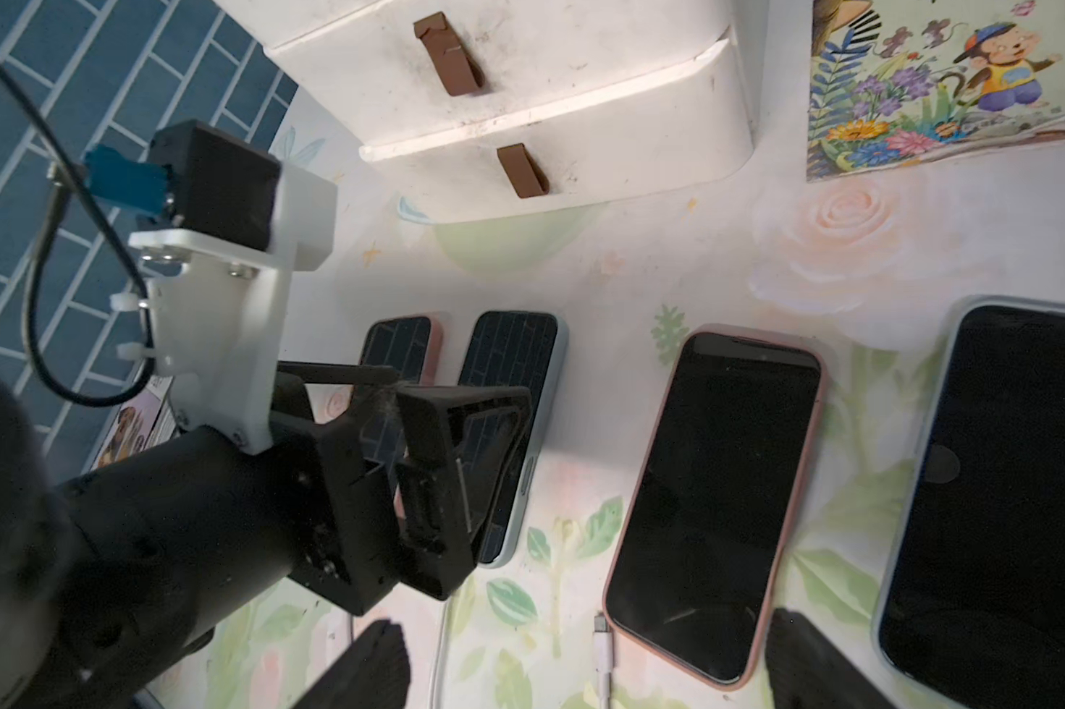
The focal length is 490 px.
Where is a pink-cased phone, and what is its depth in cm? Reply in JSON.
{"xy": [714, 501], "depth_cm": 23.7}
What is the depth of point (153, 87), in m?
0.556
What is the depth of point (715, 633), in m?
0.219
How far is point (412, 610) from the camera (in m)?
0.304
